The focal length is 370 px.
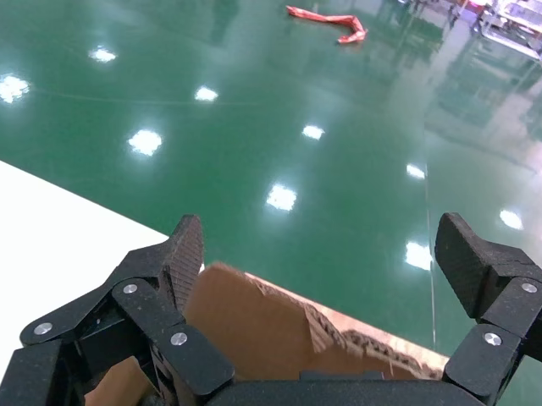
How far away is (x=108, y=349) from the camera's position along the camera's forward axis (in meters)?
0.098

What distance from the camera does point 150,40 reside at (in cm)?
81.1

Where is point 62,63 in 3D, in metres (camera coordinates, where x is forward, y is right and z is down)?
(0.686, -0.371, -0.249)

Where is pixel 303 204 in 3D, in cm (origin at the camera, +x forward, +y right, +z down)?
(59.3, 5.3, 0.2)

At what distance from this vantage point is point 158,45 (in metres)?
0.806

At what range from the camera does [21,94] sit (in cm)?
61.0

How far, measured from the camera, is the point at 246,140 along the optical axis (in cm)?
66.5

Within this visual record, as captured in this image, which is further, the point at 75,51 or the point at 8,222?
the point at 75,51

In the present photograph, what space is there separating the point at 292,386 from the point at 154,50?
2.757 ft

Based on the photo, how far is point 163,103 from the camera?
0.679 meters

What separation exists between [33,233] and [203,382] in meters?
0.475

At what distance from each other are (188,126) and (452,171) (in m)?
0.544

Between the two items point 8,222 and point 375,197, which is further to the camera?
point 375,197

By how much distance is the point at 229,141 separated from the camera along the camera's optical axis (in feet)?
2.139

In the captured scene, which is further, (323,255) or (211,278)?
(323,255)

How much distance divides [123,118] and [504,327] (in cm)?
64.5

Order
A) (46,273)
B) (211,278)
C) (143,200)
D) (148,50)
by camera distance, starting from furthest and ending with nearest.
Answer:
(148,50), (143,200), (46,273), (211,278)

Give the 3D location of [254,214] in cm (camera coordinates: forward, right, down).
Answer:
(55.5, -2.4, 1.7)

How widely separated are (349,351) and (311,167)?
0.414 meters

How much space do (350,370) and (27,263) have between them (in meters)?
0.374

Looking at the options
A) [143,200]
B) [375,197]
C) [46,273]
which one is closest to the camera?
[46,273]

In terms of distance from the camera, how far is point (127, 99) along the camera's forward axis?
66.4 centimetres

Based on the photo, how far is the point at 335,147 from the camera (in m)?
0.713
